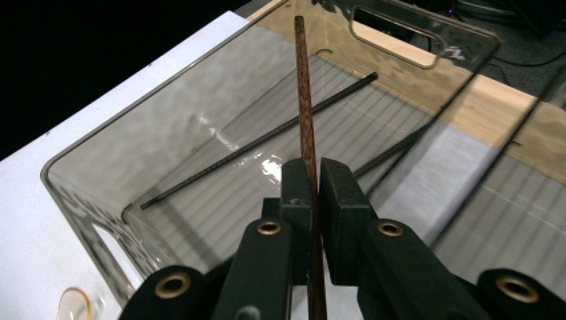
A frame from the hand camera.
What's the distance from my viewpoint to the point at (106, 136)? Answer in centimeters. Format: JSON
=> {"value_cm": 18.9}
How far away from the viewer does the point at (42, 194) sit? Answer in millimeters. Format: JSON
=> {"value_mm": 255}
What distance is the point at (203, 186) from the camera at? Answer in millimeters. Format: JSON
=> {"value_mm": 239}
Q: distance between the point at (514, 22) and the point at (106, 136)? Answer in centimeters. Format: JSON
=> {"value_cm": 166.6}
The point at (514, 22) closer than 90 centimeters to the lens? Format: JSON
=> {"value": false}
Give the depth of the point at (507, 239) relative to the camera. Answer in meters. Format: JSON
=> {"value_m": 0.191}
